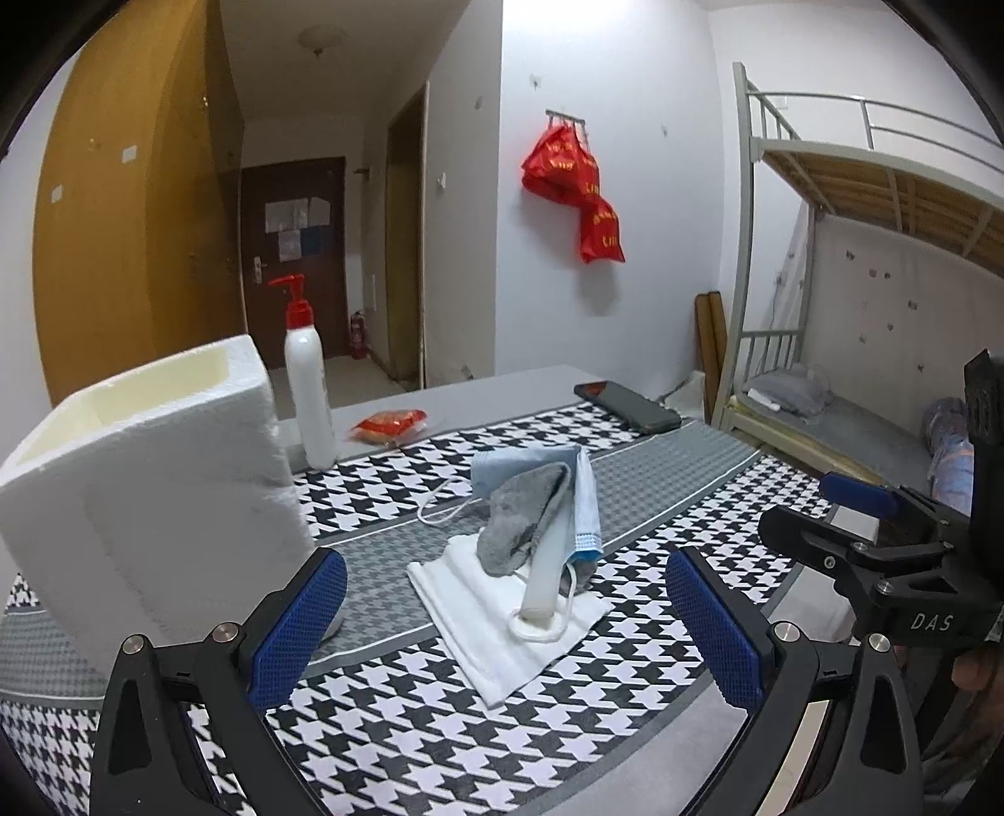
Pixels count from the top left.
<question>What's the physical length of the sock near (521, 525)?</question>
<answer>Around 90 millimetres</answer>
